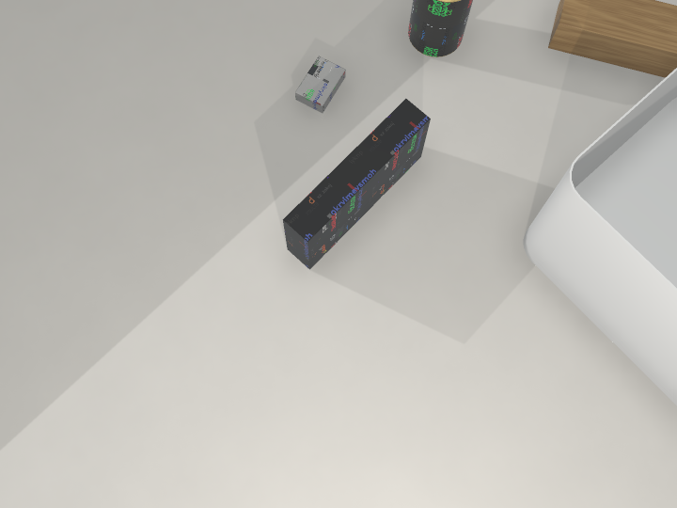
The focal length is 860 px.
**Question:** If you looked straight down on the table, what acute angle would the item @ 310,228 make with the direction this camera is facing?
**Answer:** 41 deg

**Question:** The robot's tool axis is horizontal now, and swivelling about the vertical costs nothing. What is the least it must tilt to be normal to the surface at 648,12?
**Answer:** 90 deg

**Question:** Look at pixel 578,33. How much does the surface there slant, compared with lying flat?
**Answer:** 88 deg

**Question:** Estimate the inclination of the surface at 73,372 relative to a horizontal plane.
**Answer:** 0 deg

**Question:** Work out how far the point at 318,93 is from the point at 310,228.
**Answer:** 20.8 cm

